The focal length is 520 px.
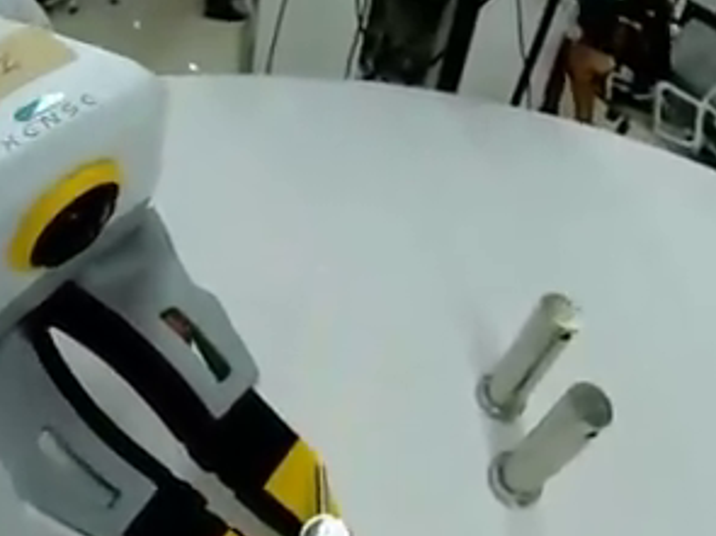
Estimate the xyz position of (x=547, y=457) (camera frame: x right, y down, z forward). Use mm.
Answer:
(72, 66, 171)

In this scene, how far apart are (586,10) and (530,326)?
2.06m

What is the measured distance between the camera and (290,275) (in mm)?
267

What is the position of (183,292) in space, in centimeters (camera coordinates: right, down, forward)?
(-5.0, 0.6, 14.1)

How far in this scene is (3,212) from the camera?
2.57 inches

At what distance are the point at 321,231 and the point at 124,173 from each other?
0.687 ft

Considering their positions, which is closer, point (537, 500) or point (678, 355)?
point (537, 500)

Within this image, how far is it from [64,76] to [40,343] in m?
0.07

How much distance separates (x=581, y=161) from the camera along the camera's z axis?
463 millimetres

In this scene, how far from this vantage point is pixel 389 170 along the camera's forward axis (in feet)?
1.19

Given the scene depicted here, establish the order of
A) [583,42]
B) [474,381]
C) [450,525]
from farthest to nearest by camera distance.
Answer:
[583,42]
[474,381]
[450,525]

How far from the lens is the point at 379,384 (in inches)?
8.91

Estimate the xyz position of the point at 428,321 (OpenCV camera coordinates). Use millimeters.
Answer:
(36, 27, 262)

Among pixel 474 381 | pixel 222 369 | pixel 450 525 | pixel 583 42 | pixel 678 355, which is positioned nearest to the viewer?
pixel 222 369

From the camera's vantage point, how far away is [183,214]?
0.950 ft

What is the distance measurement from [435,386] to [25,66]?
0.678 ft

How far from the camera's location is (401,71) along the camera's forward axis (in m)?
2.23

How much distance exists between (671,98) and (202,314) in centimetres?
233.6

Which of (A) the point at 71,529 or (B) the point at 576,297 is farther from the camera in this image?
(B) the point at 576,297

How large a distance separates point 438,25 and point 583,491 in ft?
7.34

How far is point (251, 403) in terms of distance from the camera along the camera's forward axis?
0.465 ft

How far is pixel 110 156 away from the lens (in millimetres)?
81

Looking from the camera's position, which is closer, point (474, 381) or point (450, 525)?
point (450, 525)
